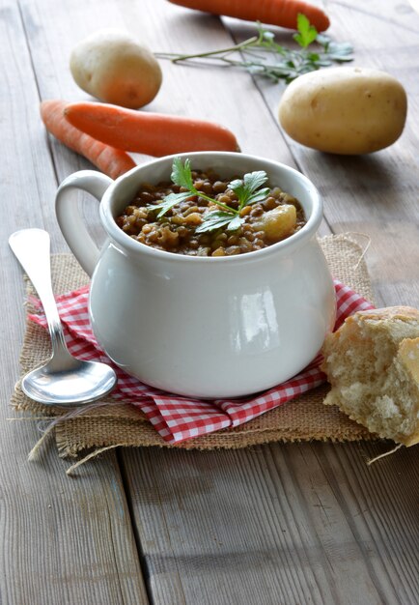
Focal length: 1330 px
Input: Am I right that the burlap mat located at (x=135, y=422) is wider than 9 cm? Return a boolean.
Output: true
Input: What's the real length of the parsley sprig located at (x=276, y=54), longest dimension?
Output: approx. 16.5 cm
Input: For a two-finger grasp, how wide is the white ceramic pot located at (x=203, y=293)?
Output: approx. 14.8 cm
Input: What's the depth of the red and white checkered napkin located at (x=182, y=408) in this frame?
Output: approx. 70.4 cm
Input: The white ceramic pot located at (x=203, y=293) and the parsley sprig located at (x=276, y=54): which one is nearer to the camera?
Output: the white ceramic pot
